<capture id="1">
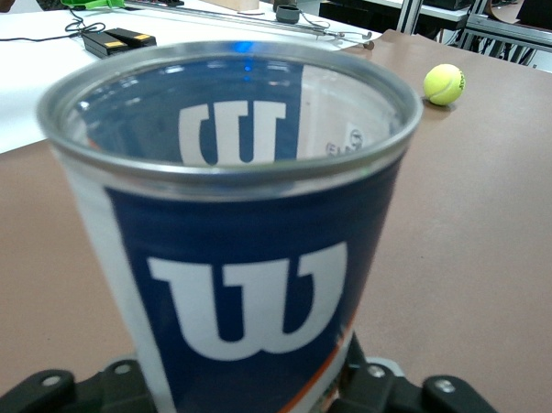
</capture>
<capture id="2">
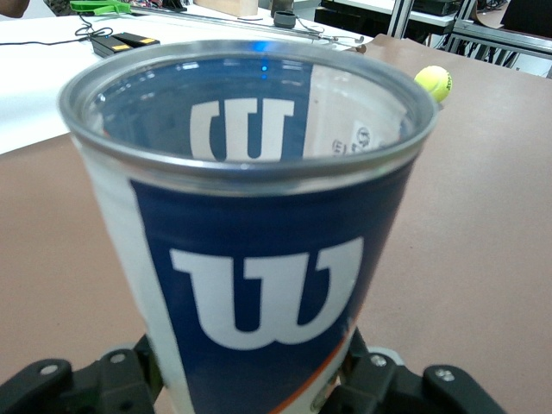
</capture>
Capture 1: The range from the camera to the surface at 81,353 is 24.2 cm.
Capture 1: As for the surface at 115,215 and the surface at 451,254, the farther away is the surface at 451,254.
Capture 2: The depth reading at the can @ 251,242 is 6.4 cm.
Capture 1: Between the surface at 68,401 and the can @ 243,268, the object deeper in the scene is the surface at 68,401.
